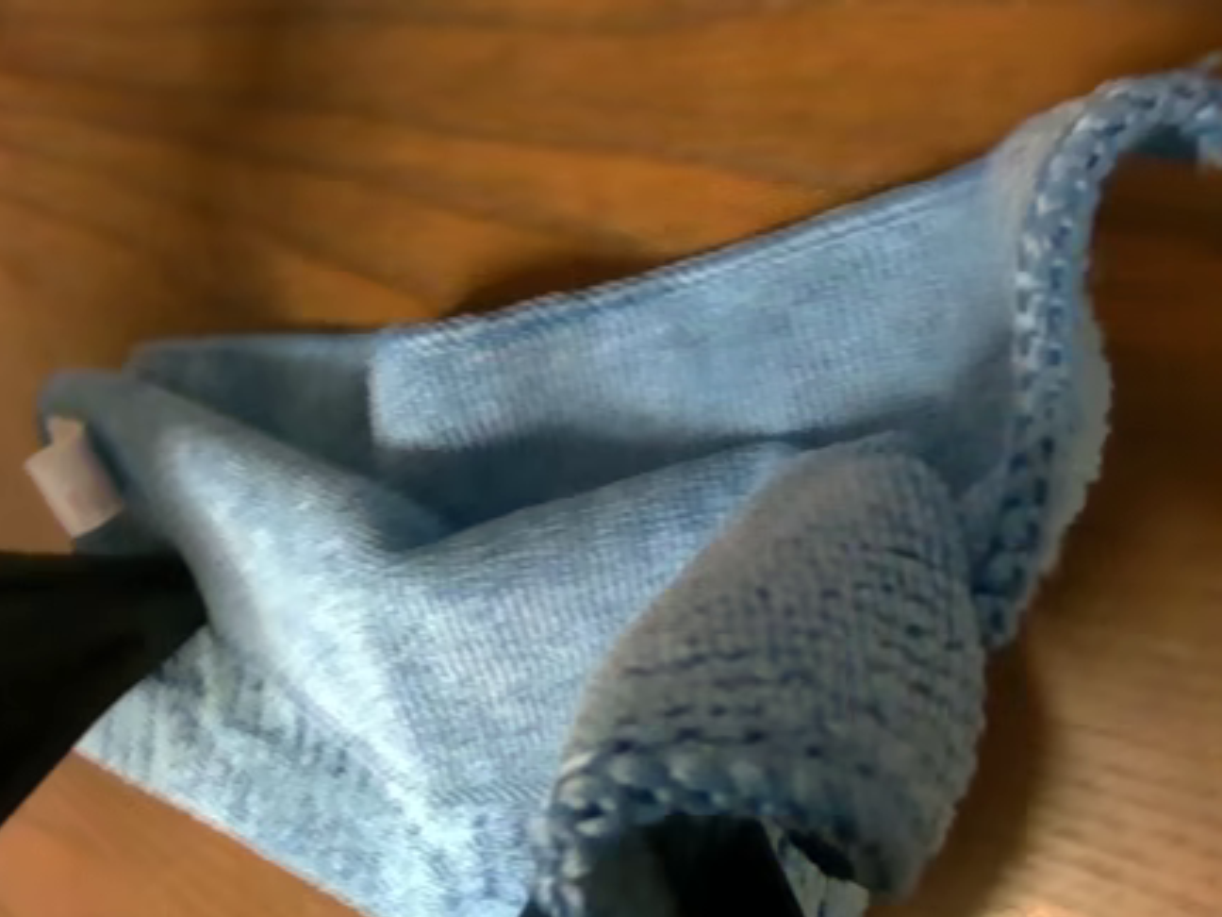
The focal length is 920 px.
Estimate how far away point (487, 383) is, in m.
0.164
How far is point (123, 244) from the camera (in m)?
0.232
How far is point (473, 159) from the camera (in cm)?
16.4
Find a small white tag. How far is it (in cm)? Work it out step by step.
Pixel: (63, 468)
Opposite edges: (51, 441), (94, 527)
Size in the image = sqrt((94 - 51)^2 + (527 - 441)^2) = 96 px
Real size: about 2.1 cm
Depth = focal length * real size / size in the image = 920 * 2.1 / 96 = 20.1 cm
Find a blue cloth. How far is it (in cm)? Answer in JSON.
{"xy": [618, 536], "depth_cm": 14.5}
